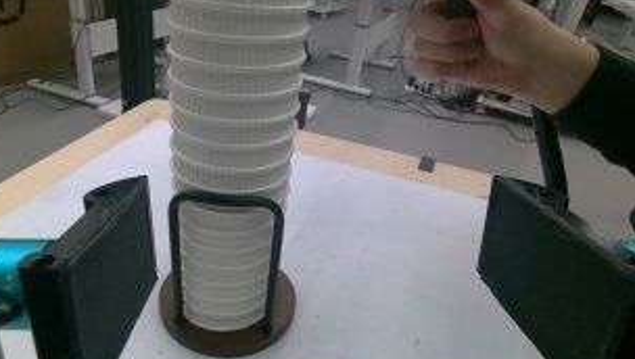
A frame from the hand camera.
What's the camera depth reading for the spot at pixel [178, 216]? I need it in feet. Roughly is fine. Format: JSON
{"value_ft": 1}

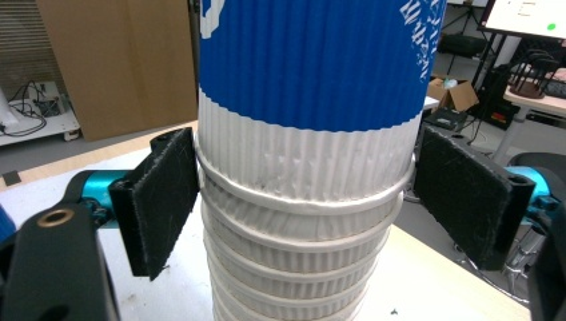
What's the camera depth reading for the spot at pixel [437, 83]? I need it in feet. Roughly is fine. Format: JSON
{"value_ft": 8}

